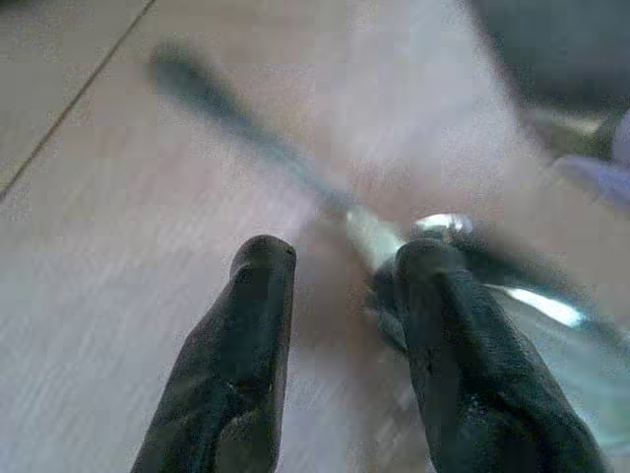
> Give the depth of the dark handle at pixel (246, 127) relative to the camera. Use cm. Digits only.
16.5
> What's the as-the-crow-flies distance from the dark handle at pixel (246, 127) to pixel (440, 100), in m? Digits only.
0.098
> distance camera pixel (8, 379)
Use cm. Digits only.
9.8
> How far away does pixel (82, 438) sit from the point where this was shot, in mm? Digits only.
92
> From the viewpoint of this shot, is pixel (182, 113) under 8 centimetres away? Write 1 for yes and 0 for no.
0
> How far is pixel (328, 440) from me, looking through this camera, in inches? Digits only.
3.8
